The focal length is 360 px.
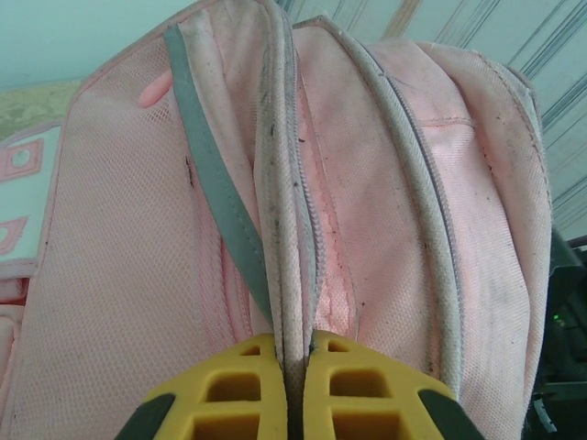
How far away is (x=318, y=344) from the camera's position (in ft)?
0.27

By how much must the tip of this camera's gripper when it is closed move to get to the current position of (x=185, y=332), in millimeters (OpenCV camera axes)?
(-34, 0, 18)

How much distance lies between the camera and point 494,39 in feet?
1.90

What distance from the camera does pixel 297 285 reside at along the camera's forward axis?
0.08 meters

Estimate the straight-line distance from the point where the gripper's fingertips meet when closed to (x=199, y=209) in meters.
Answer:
0.06

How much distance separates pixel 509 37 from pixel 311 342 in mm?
674

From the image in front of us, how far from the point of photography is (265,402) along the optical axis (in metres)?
0.06

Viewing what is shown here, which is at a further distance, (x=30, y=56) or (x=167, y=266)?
(x=30, y=56)

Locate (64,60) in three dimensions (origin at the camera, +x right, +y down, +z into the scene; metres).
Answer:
(-0.319, -0.227, 0.504)

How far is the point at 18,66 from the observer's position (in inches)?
18.24

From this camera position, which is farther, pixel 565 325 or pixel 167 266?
pixel 565 325

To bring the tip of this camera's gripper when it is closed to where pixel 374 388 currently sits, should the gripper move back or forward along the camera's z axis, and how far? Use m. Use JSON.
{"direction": "back", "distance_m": 0.023}

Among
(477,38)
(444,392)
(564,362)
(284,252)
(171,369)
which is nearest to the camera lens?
(444,392)

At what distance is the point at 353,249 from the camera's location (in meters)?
0.12

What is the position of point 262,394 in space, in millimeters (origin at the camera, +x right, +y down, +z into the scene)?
(-5, 31, 63)

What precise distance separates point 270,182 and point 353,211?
4.3 cm

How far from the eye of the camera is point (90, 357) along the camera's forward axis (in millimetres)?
115

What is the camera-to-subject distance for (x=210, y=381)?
68mm

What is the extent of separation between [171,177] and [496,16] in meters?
0.65

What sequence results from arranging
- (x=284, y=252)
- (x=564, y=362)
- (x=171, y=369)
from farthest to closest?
(x=564, y=362) > (x=171, y=369) > (x=284, y=252)

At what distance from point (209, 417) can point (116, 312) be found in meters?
0.07

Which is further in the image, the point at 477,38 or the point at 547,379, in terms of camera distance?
the point at 477,38

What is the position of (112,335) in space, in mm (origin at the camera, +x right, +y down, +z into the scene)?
(-58, 38, 116)

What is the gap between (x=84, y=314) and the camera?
0.397 ft

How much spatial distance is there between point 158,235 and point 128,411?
0.06 metres

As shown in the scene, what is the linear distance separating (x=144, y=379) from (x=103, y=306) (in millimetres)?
29

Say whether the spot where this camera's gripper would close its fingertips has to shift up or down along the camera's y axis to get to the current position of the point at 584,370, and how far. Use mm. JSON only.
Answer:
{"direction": "down", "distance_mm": 49}
